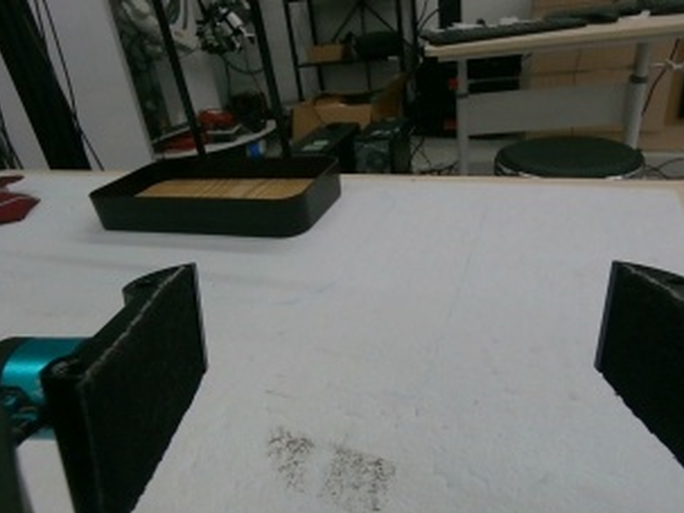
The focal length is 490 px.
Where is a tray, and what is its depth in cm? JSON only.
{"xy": [274, 202], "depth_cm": 34.5}
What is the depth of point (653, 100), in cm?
219.2
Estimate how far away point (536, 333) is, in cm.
22.9
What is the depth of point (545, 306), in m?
0.247
